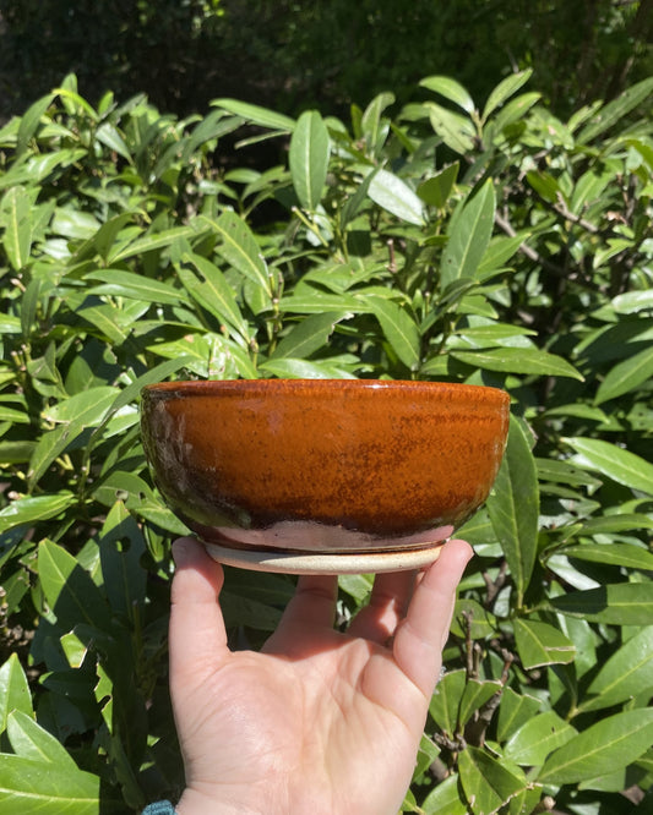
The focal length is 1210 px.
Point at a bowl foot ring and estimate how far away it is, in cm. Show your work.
Location: (325, 561)
Edge pixels: (207, 551), (433, 561)
Span in the image = √((433 − 207)² + (561 − 551)²) = 226 px
Actual span ≈ 9.4 cm
Depth = focal length × actual span / span in the image = 1210 × 9.4 / 226 = 50.3 cm
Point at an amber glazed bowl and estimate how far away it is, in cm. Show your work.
Location: (325, 468)
Edge pixels: (148, 460), (498, 468)
Span in the image = √((498 − 148)² + (468 − 460)²) = 350 px
Actual span ≈ 13.9 cm
Depth = focal length × actual span / span in the image = 1210 × 13.9 / 350 = 48.1 cm
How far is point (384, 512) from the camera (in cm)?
48.3
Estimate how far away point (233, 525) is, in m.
0.500
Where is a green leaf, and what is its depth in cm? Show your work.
Location: (516, 508)
Edge pixels: (513, 417), (518, 603)
Span in the image = √((518 − 513)² + (603 − 417)²) = 186 px
Actual span ≈ 9.7 cm
Depth = focal length × actual span / span in the image = 1210 × 9.7 / 186 = 63.1 cm
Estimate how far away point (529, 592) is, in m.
0.659
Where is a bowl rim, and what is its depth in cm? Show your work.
Location: (321, 389)
Edge pixels: (145, 386), (509, 397)
Span in the image = √((509 − 145)² + (397 − 386)²) = 364 px
Actual span ≈ 14.3 cm
Depth = focal length × actual span / span in the image = 1210 × 14.3 / 364 = 47.5 cm
